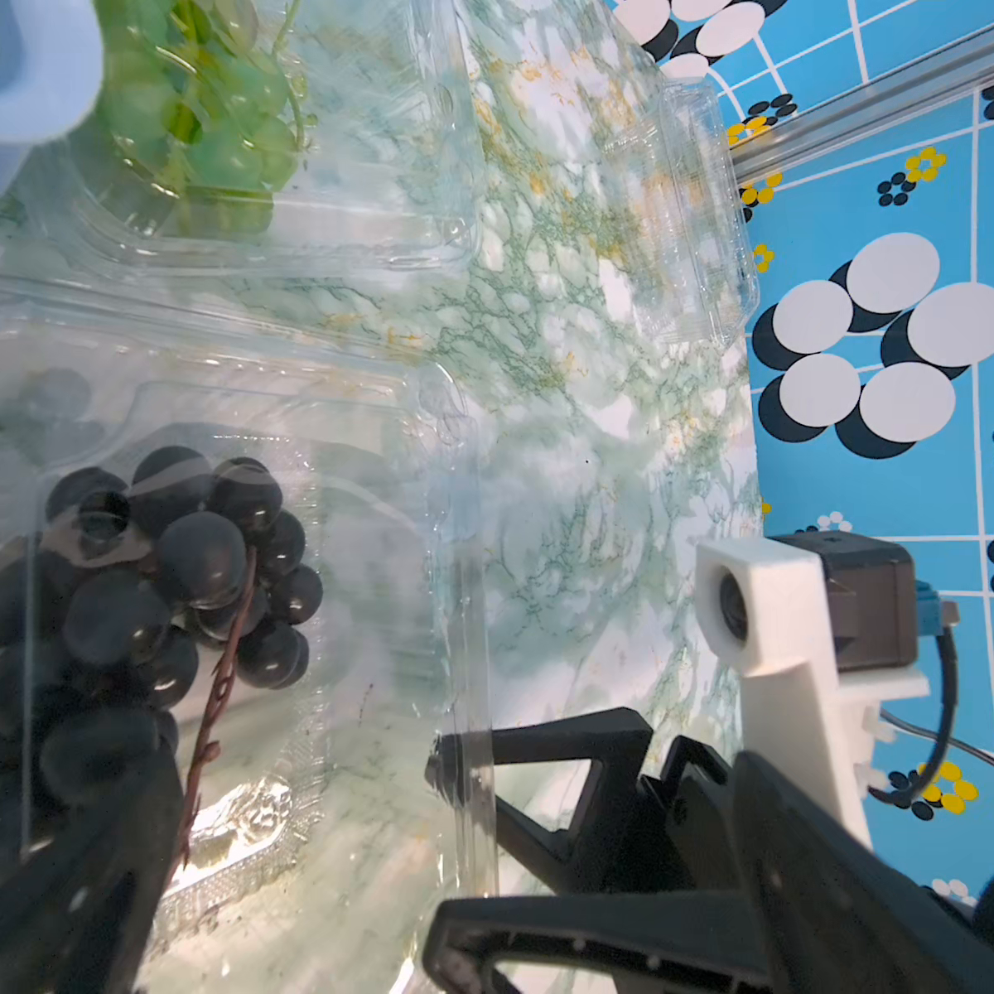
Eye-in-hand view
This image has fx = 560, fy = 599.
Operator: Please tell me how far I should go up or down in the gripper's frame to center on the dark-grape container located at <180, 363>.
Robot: 1.4 inches up
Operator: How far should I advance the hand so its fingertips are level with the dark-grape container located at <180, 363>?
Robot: roughly 4.4 inches
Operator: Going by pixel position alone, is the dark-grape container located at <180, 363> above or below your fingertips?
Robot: above
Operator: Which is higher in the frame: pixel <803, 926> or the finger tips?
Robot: the finger tips
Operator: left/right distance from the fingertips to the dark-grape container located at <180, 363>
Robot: 3.3 inches to the left
